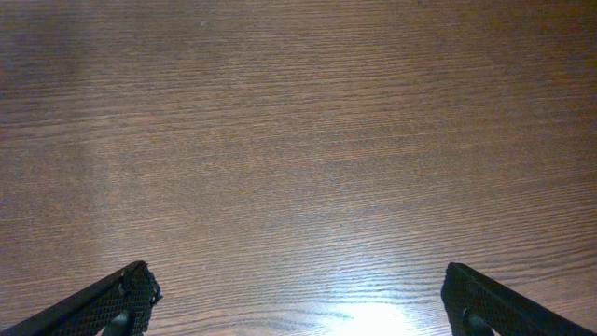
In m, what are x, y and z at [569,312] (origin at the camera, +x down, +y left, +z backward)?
(0.139, -0.262, -0.287)

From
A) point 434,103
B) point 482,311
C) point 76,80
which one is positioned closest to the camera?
point 482,311

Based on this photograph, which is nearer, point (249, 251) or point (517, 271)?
point (249, 251)

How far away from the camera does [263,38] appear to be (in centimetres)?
24.6

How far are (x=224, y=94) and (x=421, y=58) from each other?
174mm

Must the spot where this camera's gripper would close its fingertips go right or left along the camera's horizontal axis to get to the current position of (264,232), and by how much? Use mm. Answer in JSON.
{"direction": "left", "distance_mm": 25}

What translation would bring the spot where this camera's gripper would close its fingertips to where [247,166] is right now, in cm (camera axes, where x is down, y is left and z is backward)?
(-3.5, 3.8, -14.8)

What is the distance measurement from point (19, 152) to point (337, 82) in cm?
24.6

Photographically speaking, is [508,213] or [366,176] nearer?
[366,176]

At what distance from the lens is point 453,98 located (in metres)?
0.271

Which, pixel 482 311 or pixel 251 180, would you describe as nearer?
pixel 482 311

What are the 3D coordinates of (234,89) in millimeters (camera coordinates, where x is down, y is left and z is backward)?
(-62, 49, -242)

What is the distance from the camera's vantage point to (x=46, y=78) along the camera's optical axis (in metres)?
0.221

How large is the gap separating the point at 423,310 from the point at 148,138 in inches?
10.69

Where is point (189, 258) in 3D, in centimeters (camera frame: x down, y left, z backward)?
(7.1, 8.3, -23.5)

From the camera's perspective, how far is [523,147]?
0.282 metres

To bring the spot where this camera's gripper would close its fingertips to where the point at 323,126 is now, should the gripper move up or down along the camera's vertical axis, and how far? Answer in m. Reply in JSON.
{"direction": "up", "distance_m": 0.068}

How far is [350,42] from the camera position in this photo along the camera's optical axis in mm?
257

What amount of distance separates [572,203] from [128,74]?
41.3 cm

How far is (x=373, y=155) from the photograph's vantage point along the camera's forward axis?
259 mm

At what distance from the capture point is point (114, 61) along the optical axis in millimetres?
228

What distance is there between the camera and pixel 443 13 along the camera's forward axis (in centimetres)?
27.1

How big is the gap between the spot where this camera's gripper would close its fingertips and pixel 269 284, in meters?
0.163

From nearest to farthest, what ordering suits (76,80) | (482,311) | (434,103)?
(482,311) → (76,80) → (434,103)

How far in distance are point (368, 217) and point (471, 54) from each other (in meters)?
0.176

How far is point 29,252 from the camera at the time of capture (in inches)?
8.60

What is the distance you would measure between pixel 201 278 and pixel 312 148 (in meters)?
0.136
